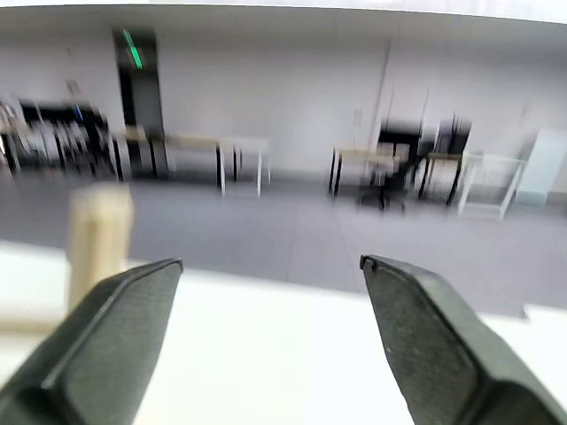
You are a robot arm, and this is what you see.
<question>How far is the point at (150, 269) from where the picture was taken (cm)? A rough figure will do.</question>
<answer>8</answer>
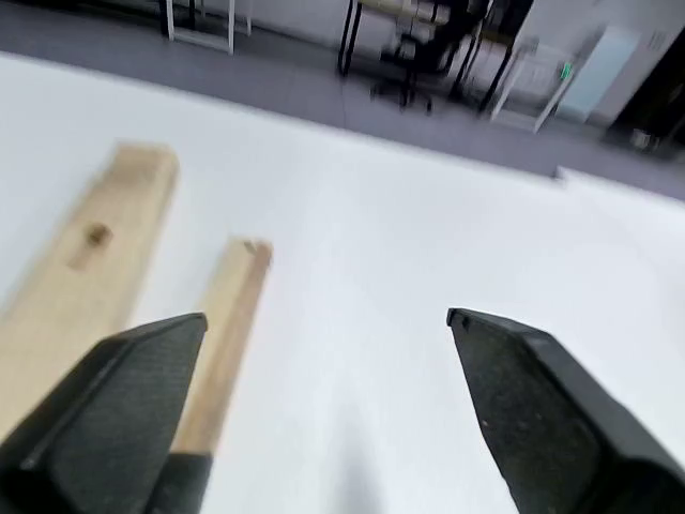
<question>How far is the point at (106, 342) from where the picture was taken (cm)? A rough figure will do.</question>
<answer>7</answer>
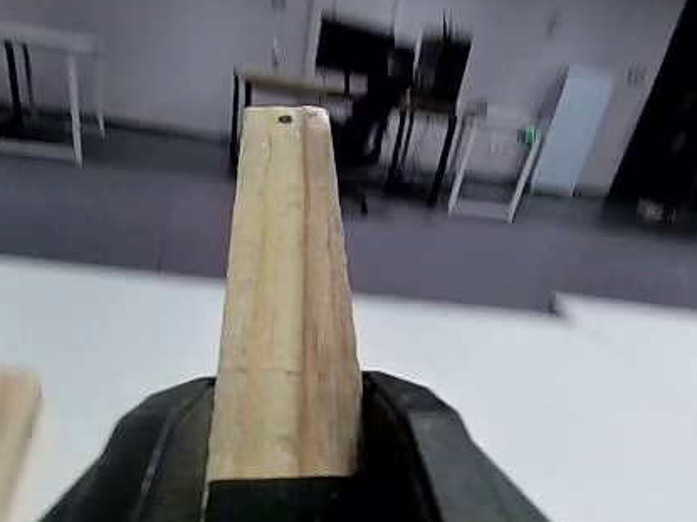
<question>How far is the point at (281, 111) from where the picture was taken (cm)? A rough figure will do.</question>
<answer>17</answer>
